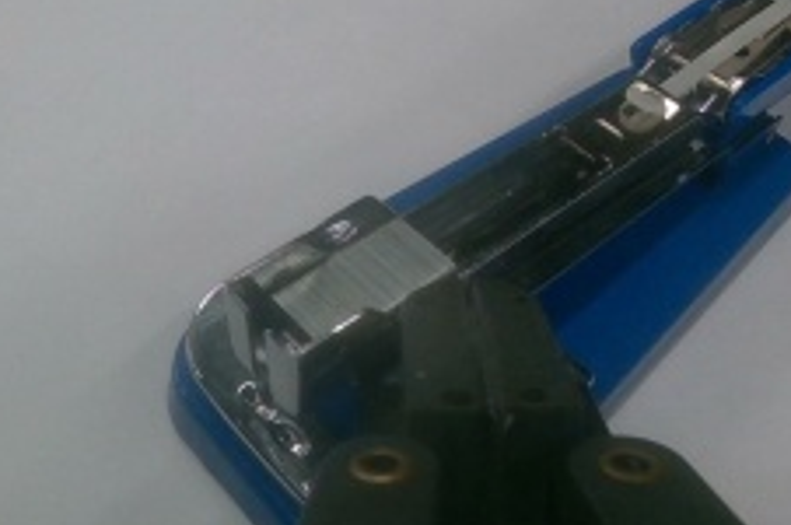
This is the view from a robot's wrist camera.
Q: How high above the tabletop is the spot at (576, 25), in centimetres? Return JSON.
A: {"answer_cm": 0.0}
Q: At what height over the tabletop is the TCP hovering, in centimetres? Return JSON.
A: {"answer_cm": 2.2}
